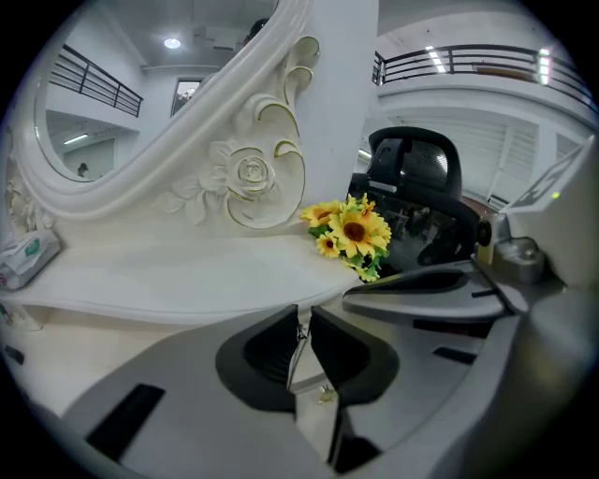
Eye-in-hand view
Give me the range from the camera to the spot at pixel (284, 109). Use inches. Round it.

About 6 in

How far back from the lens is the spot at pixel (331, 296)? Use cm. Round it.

About 15 cm

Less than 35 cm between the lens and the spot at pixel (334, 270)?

Yes

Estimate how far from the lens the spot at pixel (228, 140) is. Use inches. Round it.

About 6 in

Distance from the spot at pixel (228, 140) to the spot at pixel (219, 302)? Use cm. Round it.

About 18 cm

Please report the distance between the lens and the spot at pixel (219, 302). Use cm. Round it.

About 11 cm

